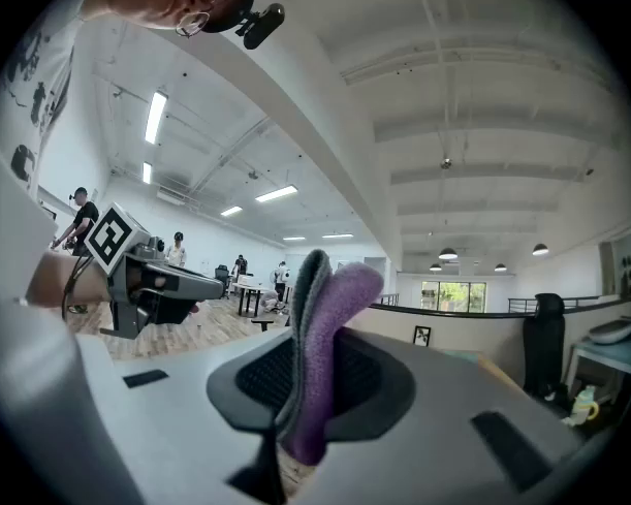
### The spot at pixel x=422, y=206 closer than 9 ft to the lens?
no

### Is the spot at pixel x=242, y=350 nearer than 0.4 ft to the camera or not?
yes

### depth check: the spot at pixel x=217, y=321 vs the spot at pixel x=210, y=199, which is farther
the spot at pixel x=210, y=199

